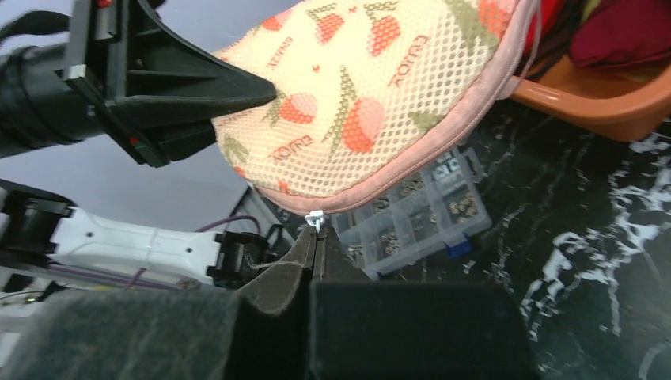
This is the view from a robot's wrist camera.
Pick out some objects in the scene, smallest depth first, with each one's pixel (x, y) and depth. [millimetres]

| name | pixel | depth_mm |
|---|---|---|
| orange plastic basket | [612, 106] | 241 |
| dark red cloth | [618, 34] | 306 |
| clear plastic compartment box | [439, 207] | 422 |

